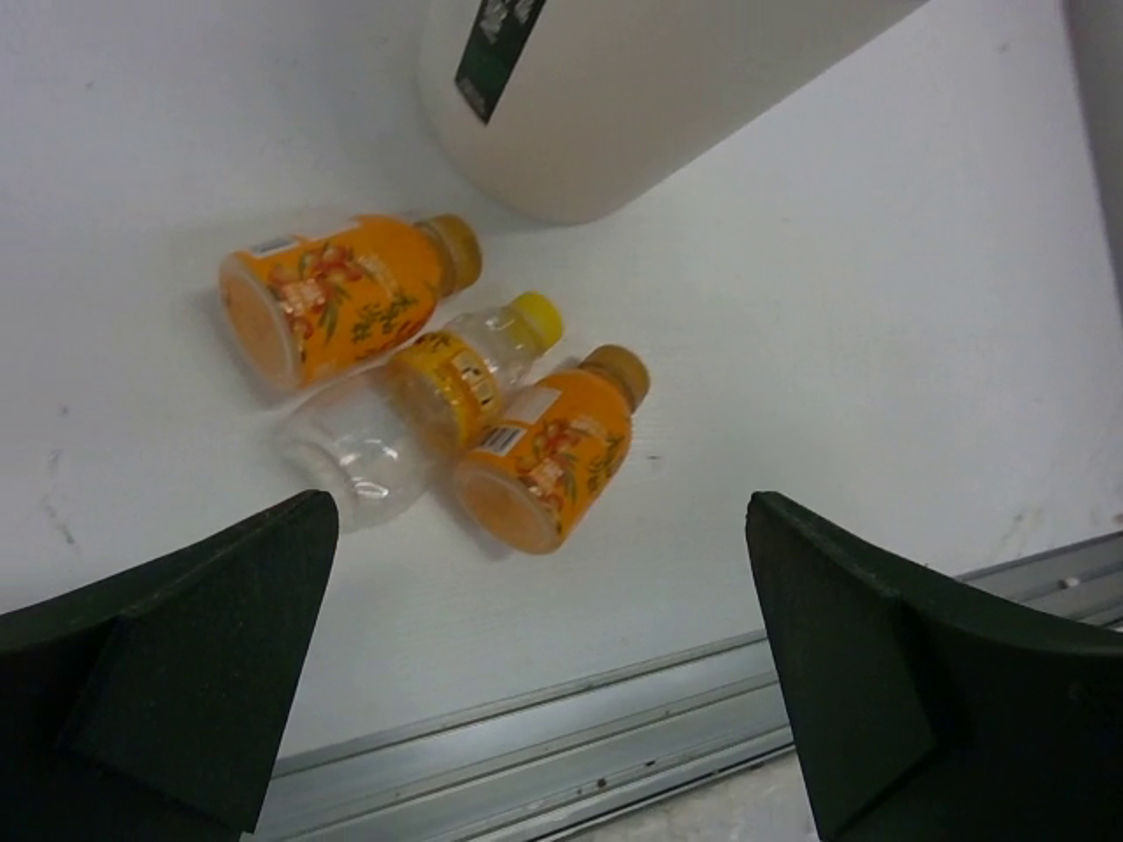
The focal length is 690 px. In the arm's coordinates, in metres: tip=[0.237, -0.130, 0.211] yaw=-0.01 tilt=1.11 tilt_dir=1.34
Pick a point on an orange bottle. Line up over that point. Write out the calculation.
Orange bottle: at (318, 306)
Spot straight below the gripper: (380, 531)
Offset right in the image ~ -0.040 m
Offset up in the image ~ 0.088 m
Image right, in the arm's axes = (cos(yaw), sin(yaw)) = (cos(-0.01), sin(-0.01)) = (1.000, -0.010)
Image up, in the arm's axes = (-sin(yaw), cos(yaw)) = (0.010, 1.000)
Move = offset right * image right + offset up * image up = -0.040 * (1.000, -0.010) + 0.088 * (0.010, 1.000) = (-0.039, 0.088) m
Goal = tip + move = (0.237, -0.130) + (-0.039, 0.088) = (0.198, -0.042) m
Length of the move = sqrt((-0.039)**2 + 0.088**2) = 0.096 m
Lined up before moving (within 0.02 m)? 0.096 >= 0.02, so no
